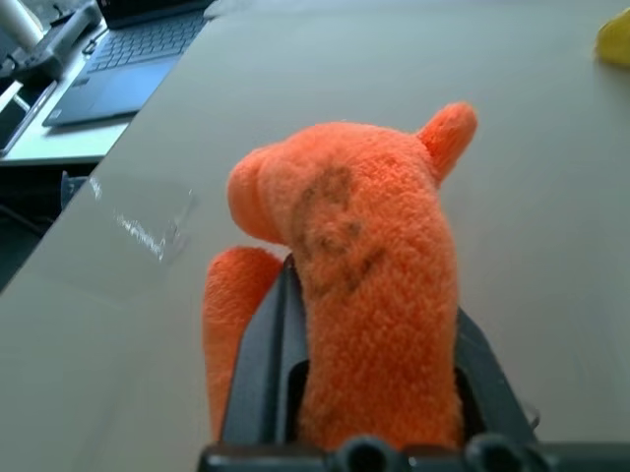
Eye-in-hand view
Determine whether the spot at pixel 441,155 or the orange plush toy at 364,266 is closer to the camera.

orange plush toy at 364,266

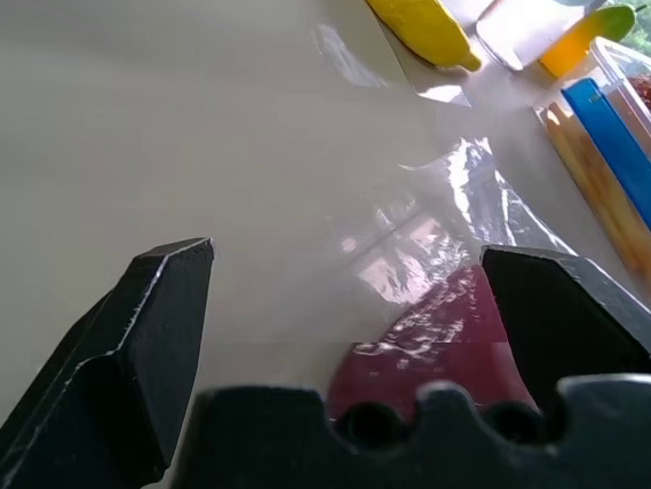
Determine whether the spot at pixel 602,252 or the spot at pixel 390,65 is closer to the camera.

spot at pixel 390,65

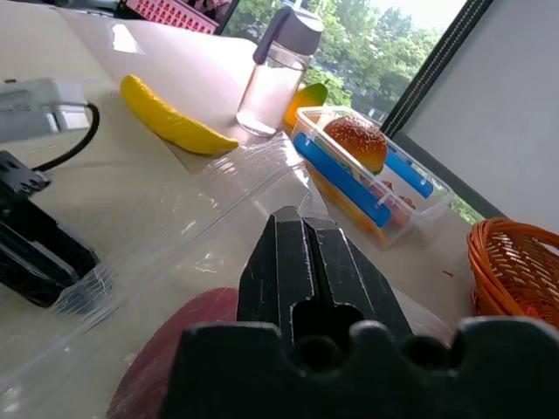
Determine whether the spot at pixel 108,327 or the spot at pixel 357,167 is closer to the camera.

spot at pixel 108,327

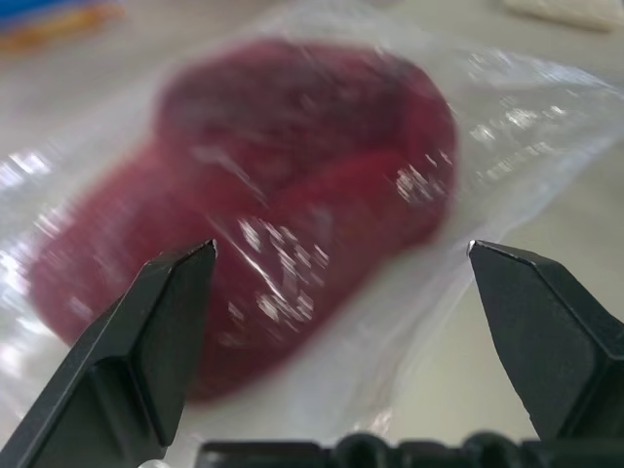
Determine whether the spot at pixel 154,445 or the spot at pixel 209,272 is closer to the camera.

spot at pixel 154,445

